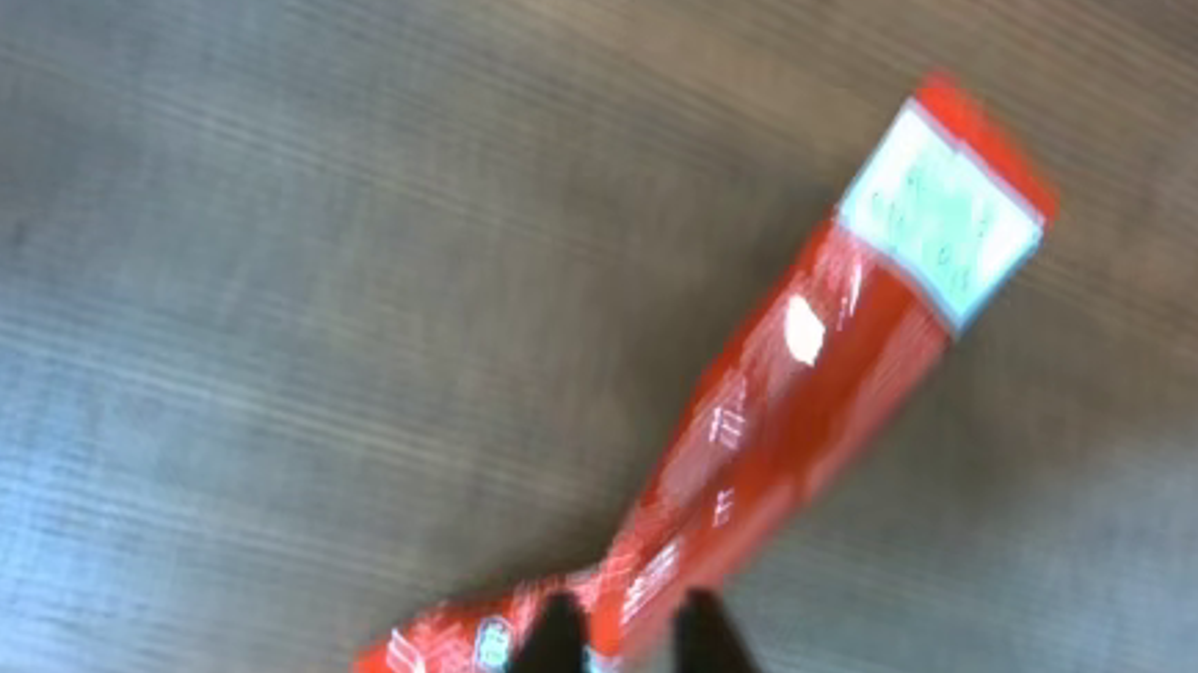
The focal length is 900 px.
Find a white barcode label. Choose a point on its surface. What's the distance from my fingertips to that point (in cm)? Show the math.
Where the fingertips would meet: at (626, 639), depth ~ 9.5 cm
White barcode label: at (939, 213), depth ~ 15.6 cm
Forward = object depth - fingertip depth = 15.6 - 9.5 = 6.1 cm
Right of the fingertips ~ 5.4 cm
Down from the fingertips ~ -5.3 cm
Straight-line distance = sqrt(forward**2 + right**2 + down**2) = sqrt(6.1**2 + 5.4**2 + (-5.3)**2) = 9.7 cm
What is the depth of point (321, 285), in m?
0.15
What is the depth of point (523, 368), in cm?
15.5
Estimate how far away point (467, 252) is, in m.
0.15
